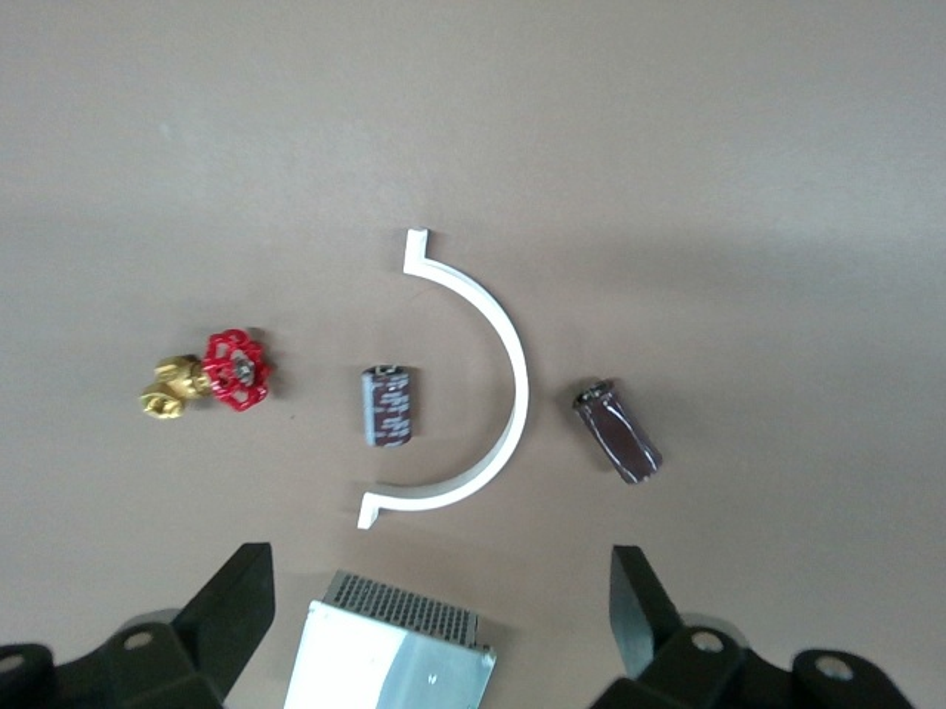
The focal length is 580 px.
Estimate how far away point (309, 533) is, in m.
0.410
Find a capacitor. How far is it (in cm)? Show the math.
Position in the image: (390, 403)
Edges: (386, 365), (386, 446)
Apparent size = 446 - 365 = 81 px
Physical size ~ 5.2 cm
Distance = focal length * physical size / apparent size = 580 * 5.2 / 81 = 37.2 cm
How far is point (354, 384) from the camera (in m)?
0.381
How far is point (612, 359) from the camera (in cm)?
36.5
